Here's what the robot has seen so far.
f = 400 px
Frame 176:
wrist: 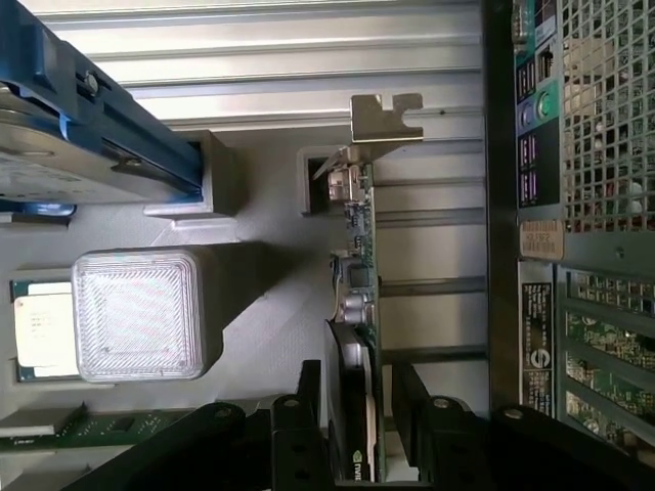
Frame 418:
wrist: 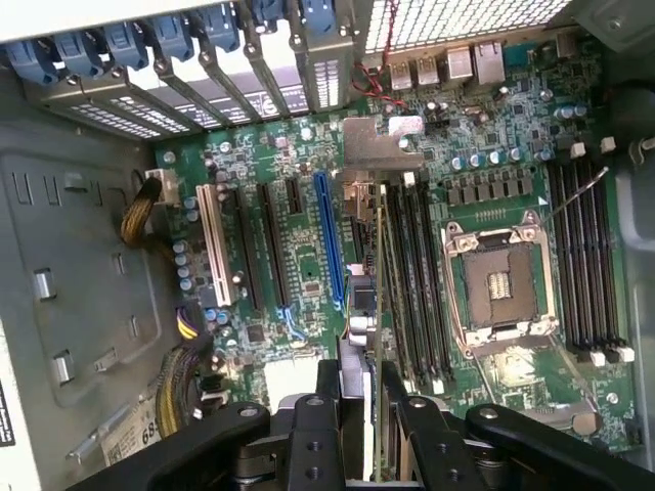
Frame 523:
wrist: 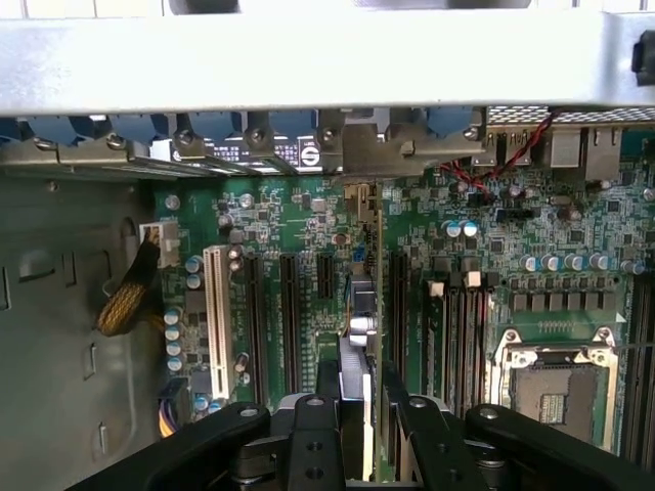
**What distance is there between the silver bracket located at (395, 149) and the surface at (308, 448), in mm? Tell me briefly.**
Roughly 83 mm in a straight line.

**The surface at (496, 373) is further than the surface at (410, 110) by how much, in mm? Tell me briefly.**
Approximately 128 mm.

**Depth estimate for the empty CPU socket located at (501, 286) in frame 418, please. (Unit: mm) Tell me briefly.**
Depth: 289 mm.

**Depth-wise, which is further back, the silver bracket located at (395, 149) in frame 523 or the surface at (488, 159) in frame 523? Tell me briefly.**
The surface at (488, 159) in frame 523 lies farther out.

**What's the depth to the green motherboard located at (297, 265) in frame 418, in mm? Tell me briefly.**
Estimated at 294 mm.

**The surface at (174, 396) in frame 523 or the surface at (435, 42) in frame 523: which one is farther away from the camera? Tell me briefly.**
the surface at (174, 396) in frame 523

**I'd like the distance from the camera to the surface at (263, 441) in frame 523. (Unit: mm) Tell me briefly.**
Close to 96 mm.

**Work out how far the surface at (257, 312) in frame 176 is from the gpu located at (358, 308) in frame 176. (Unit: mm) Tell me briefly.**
Looks like 88 mm.

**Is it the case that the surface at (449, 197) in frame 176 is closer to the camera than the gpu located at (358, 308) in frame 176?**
Nope.

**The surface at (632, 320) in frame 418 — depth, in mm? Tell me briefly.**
286 mm or so.

